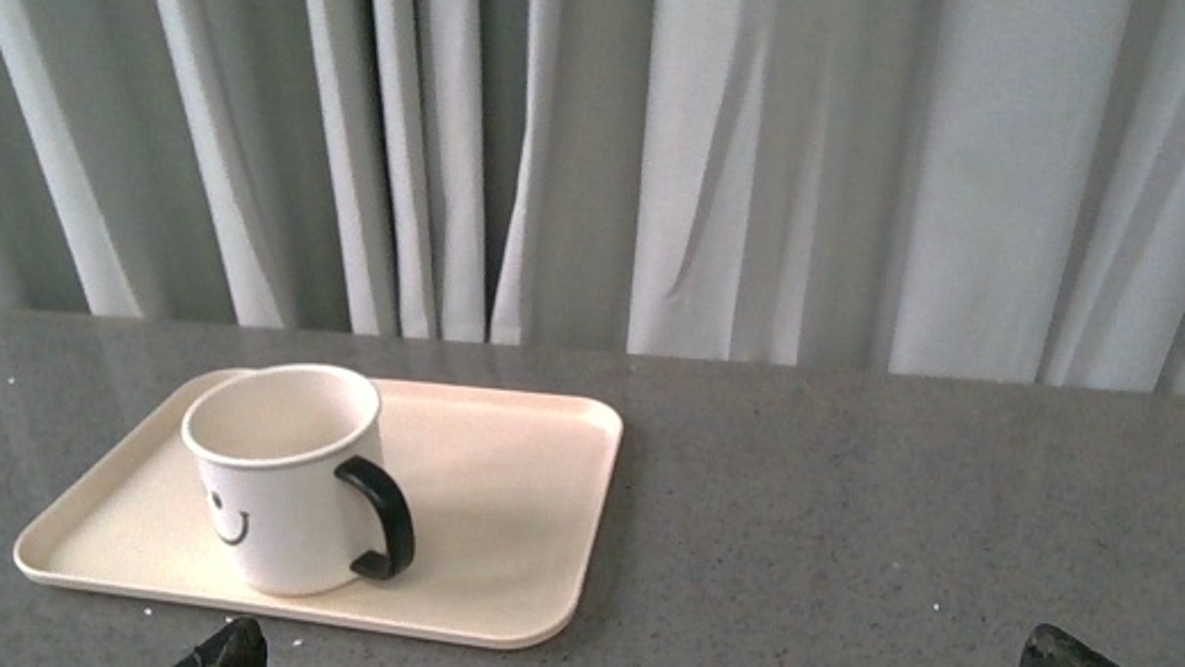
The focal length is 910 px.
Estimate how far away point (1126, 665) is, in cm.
41.9
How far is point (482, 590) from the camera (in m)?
0.467
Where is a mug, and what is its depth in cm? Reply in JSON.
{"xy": [307, 508], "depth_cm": 43.0}
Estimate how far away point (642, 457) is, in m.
0.578
